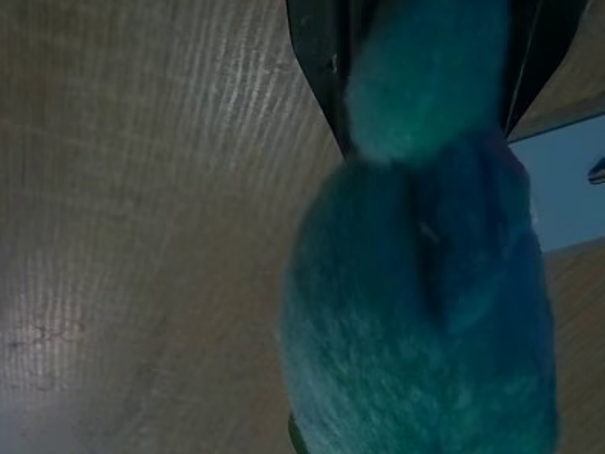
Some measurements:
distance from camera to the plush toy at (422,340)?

The plush toy at (422,340) sits about 69 millimetres away.

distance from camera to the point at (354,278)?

The point at (354,278) sits about 71 millimetres away.

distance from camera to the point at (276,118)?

The point at (276,118) sits about 168 millimetres away.

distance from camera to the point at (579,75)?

The point at (579,75) sits about 156 millimetres away.

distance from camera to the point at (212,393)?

The point at (212,393) sits about 279 millimetres away.

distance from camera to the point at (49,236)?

The point at (49,236) sits about 207 millimetres away.

